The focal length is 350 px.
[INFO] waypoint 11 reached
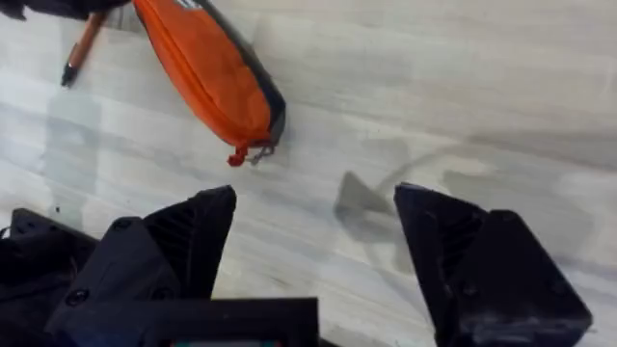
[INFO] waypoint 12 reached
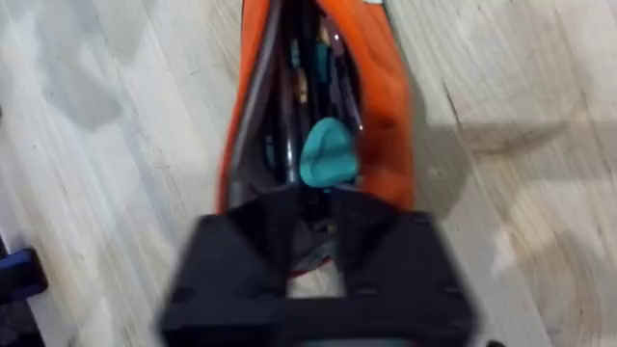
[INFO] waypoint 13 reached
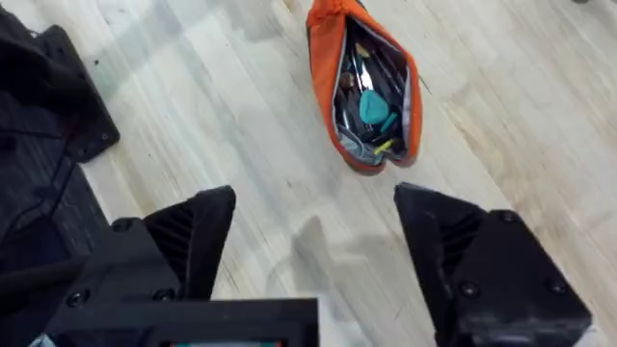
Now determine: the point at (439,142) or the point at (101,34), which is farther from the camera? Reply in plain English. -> The more distant is the point at (101,34).
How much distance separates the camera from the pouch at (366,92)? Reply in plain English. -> 409 millimeters, roughly.
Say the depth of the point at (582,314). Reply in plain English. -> 97 millimeters, roughly.
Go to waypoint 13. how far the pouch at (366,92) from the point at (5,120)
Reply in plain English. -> Approximately 1823 millimeters.
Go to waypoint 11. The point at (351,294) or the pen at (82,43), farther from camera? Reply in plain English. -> I think the pen at (82,43).
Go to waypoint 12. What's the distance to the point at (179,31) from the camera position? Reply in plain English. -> Around 274 millimeters.
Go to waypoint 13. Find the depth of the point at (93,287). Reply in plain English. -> Estimated at 113 millimeters.
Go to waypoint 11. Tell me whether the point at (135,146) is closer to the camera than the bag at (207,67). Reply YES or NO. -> NO
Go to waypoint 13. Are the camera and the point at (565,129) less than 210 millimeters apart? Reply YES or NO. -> NO
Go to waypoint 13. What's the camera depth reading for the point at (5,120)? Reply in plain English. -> Approximately 1550 millimeters.
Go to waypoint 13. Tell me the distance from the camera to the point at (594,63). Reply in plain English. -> That's 416 millimeters.
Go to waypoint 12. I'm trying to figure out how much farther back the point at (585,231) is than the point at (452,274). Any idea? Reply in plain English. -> My estimate is 94 millimeters.
